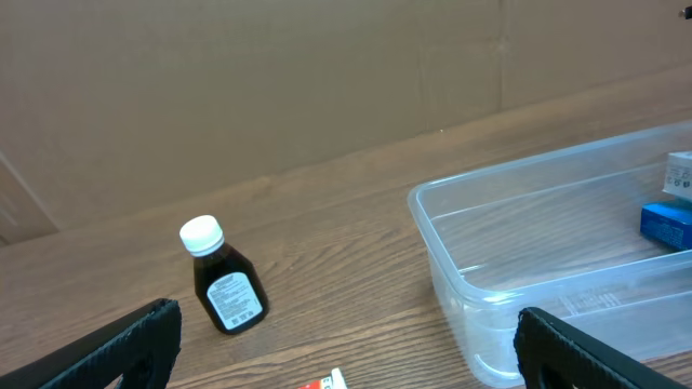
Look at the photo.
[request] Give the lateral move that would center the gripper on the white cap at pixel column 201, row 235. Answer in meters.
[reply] 0.114 meters to the left
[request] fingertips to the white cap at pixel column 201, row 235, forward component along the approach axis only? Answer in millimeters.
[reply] ~162 millimeters
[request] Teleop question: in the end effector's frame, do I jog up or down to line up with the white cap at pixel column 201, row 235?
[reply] down
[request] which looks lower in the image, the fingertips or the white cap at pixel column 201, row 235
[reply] the fingertips
